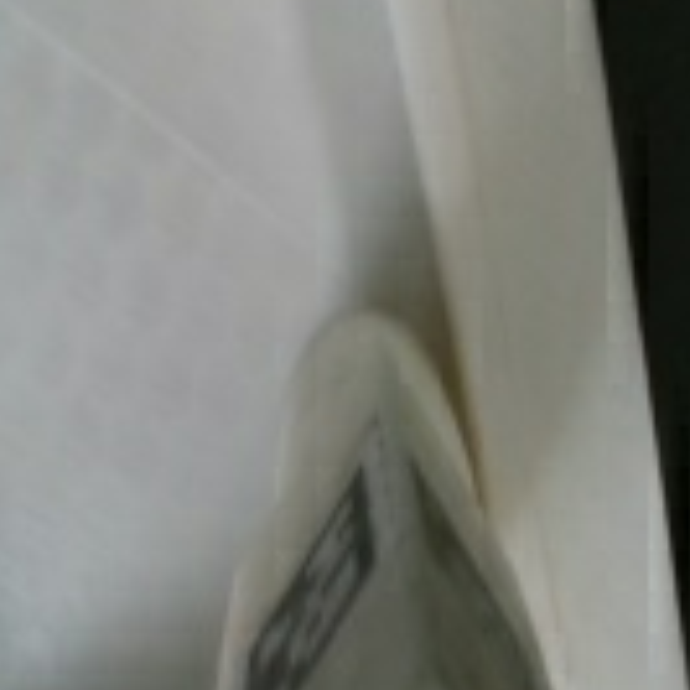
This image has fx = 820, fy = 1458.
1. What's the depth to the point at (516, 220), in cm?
The point at (516, 220) appears at a camera distance of 12.5 centimeters.
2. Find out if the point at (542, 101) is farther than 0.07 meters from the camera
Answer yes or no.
Yes.
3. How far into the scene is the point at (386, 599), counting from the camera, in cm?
In this image, the depth of the point at (386, 599) is roughly 7.7 centimeters.
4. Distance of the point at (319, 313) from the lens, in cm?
Relative to the camera, the point at (319, 313) sits at a depth of 15.3 centimeters.
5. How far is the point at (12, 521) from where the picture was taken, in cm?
The point at (12, 521) is at a depth of 15.6 centimeters.
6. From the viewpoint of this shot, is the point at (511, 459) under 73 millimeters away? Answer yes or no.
No.
